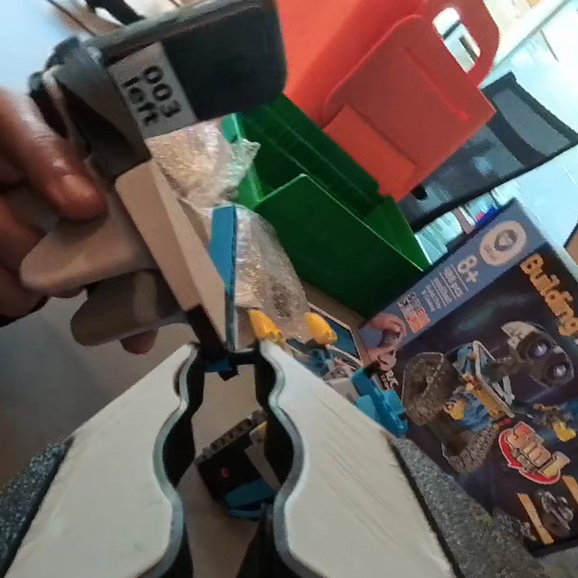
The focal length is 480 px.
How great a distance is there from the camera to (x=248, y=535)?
10.98 inches

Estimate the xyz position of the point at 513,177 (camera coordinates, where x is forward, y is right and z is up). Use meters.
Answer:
(1.253, 0.503, 0.230)

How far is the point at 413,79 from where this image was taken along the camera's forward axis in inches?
28.29

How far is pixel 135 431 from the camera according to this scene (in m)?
0.090

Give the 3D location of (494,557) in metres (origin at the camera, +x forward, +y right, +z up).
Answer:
(0.068, 0.031, -0.041)

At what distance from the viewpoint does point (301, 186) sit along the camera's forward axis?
0.517 metres

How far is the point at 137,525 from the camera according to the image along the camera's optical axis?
67 mm

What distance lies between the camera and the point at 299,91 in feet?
2.364

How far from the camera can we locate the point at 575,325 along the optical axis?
470mm

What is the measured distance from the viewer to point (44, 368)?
253mm

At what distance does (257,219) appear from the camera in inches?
19.73

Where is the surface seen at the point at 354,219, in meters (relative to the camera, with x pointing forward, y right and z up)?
(0.560, 0.066, 0.066)
